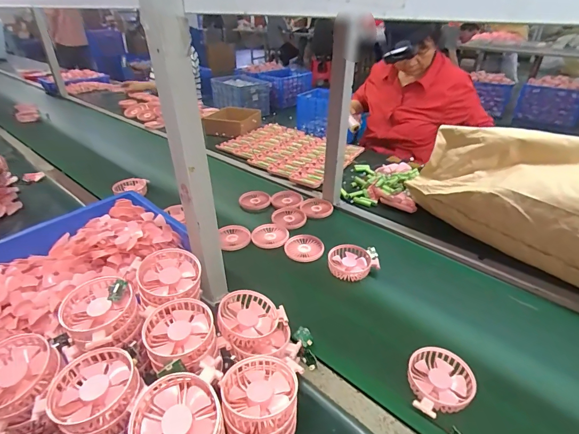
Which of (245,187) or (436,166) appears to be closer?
(436,166)

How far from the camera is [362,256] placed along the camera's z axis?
2.459ft

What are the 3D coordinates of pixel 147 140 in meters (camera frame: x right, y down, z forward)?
(-0.672, -0.362, 1.610)

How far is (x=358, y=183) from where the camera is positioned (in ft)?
3.45

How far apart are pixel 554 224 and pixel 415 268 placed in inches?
10.61

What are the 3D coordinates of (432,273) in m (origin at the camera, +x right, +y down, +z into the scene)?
(0.315, 0.125, 0.749)

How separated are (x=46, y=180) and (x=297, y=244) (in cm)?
92.9

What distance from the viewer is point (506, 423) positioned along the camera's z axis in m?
0.47

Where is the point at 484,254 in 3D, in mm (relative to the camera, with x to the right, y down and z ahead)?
(437, 84, 763)

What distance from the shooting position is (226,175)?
1.19m

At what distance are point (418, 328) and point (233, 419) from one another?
38.7 cm

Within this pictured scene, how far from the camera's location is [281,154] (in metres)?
1.26

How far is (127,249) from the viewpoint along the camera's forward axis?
674mm

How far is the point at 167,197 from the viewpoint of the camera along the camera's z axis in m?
1.10

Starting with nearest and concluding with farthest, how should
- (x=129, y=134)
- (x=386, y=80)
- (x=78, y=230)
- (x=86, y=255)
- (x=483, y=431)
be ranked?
(x=483, y=431)
(x=86, y=255)
(x=78, y=230)
(x=386, y=80)
(x=129, y=134)

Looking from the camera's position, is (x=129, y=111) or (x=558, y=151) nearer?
(x=558, y=151)

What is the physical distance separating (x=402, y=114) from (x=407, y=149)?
0.434 ft

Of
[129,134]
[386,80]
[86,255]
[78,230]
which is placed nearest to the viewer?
[86,255]

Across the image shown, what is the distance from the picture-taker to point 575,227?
0.62 metres

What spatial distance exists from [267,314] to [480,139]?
602mm

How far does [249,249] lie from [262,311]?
10.65 inches

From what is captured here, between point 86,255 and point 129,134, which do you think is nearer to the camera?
point 86,255

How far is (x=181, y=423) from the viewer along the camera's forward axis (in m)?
0.36
